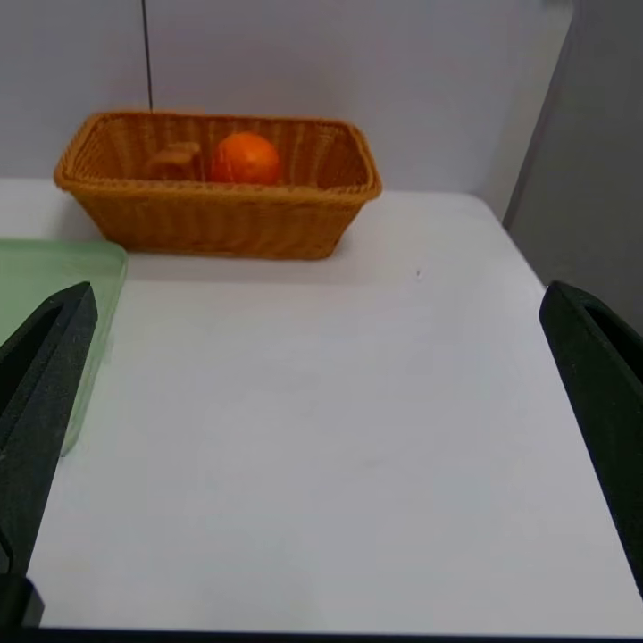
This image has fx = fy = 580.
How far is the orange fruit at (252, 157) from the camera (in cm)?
58.0
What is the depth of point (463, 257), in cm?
58.1
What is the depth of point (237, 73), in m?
0.612
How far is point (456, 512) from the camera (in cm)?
35.3
